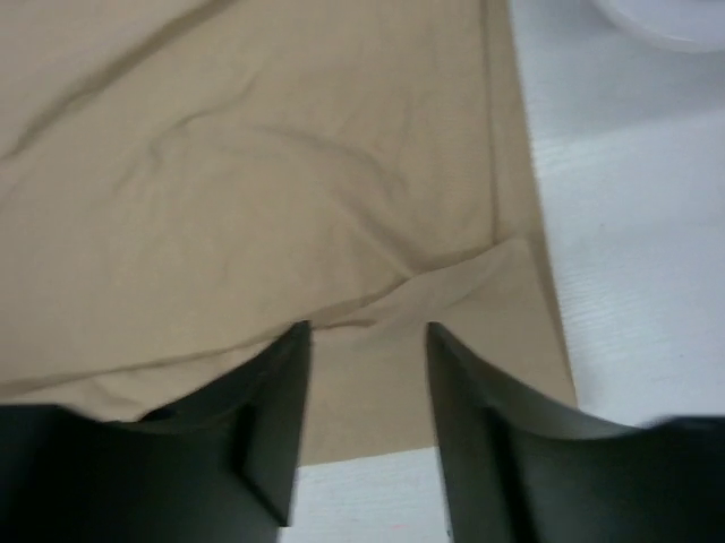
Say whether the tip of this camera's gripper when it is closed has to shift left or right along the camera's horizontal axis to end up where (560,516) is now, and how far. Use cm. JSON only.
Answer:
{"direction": "right", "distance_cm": 2.4}

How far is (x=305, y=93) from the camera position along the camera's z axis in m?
0.255

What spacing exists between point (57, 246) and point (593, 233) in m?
0.347

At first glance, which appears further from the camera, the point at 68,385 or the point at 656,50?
the point at 68,385

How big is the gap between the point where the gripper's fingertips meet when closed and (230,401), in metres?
0.072

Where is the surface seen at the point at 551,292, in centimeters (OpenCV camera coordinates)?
(9.9, 0.8, 24.4)

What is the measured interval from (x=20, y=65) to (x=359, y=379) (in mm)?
305

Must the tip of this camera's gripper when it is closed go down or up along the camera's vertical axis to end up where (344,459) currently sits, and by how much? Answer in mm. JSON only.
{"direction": "down", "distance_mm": 100}

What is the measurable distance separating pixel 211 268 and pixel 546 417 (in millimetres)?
254

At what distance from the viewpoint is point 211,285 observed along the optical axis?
0.289 m

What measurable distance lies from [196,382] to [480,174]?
22.9 cm

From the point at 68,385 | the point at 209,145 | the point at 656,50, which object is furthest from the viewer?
the point at 68,385

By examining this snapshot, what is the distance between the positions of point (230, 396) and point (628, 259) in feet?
0.729

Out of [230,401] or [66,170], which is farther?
[66,170]

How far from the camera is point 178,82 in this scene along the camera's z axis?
271mm

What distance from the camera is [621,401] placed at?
0.246m

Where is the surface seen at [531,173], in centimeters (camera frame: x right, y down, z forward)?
(8.5, -5.6, 23.6)

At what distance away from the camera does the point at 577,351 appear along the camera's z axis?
24.7 cm

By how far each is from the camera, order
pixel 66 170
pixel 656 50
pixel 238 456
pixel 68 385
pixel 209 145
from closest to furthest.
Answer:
pixel 238 456, pixel 656 50, pixel 209 145, pixel 66 170, pixel 68 385

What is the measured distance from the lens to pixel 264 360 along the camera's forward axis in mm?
108

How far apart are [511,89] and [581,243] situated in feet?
0.293

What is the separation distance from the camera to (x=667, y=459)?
0.034m

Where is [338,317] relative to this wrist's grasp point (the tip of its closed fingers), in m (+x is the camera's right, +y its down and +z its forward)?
(-0.019, 0.006, 0.124)

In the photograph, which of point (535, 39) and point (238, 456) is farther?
point (535, 39)

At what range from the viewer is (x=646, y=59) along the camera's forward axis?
0.216 meters

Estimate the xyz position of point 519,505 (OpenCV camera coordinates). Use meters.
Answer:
(0.020, 0.031, 0.061)

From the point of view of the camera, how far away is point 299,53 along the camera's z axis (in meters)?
0.253
